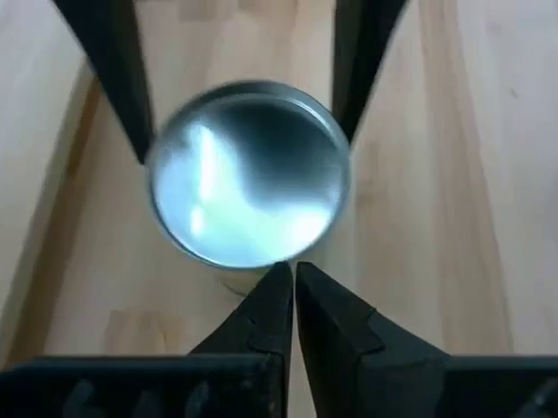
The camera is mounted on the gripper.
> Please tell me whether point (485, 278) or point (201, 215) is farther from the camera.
Point (485, 278), I'd say.
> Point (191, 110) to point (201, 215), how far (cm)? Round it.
4 cm or so.
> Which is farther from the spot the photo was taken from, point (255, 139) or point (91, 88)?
Point (91, 88) is deeper.
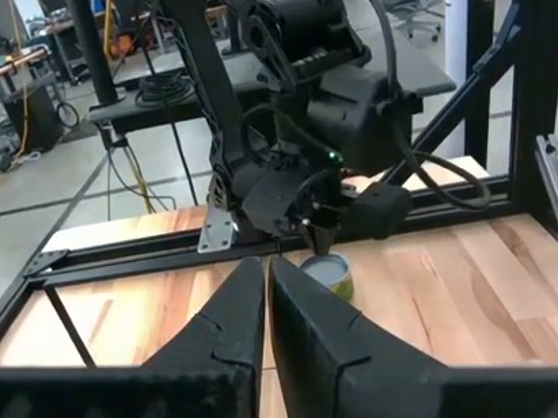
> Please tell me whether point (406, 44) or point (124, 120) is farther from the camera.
Point (406, 44), I'd say.
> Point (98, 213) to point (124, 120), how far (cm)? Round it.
214 cm or so.
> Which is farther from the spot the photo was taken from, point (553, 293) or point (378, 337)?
Point (553, 293) is deeper.
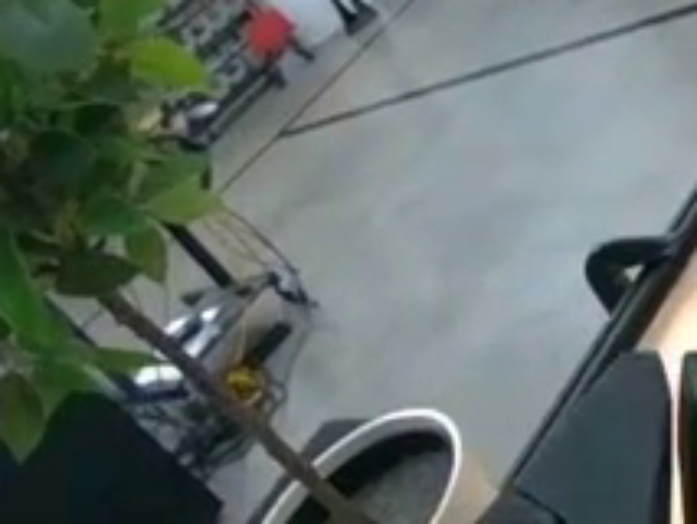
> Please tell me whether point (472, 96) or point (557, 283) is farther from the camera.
Point (472, 96), I'd say.
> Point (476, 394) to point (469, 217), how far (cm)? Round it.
100 cm or so.
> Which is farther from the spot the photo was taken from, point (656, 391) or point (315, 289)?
Point (315, 289) is deeper.
